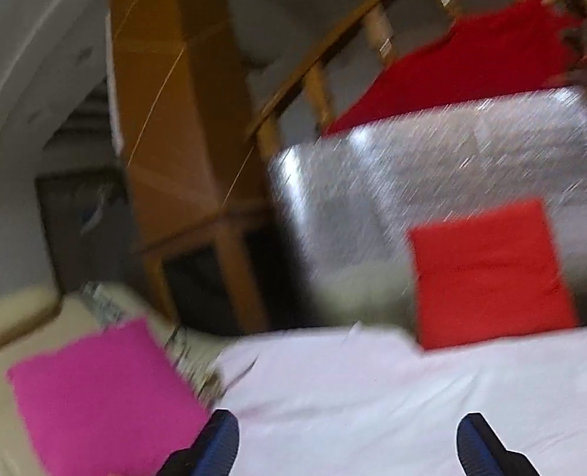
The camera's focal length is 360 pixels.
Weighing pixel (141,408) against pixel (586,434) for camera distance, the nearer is pixel (586,434).
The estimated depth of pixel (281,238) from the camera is 121.2 centimetres.
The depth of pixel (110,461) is 46.8 centimetres.
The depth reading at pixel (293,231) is 116.9 centimetres.
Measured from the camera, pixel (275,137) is 122.0 centimetres away.
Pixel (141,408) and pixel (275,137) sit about 94.1 centimetres from each other.
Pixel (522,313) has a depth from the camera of 68.6 centimetres.
